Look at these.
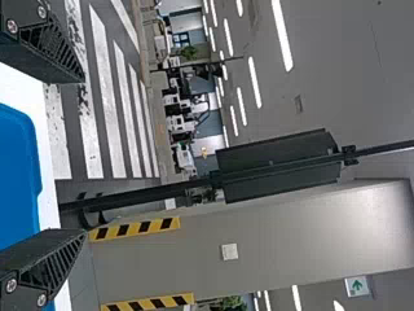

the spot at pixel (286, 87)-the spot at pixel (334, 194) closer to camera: spot at pixel (334, 194)
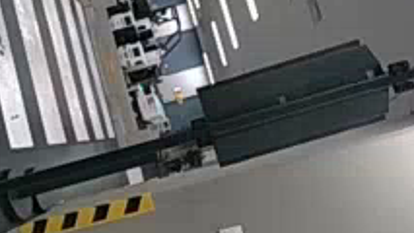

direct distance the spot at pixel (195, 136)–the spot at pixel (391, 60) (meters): 2.31
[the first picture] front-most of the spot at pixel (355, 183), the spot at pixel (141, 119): spot at pixel (355, 183)
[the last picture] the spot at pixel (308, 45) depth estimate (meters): 5.00
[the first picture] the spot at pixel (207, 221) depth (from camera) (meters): 2.36
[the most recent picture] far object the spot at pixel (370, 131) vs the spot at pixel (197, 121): spot at pixel (370, 131)
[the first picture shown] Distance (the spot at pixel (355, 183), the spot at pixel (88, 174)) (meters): 2.52
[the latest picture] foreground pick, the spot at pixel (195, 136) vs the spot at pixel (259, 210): spot at pixel (195, 136)
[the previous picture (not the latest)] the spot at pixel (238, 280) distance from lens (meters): 2.32
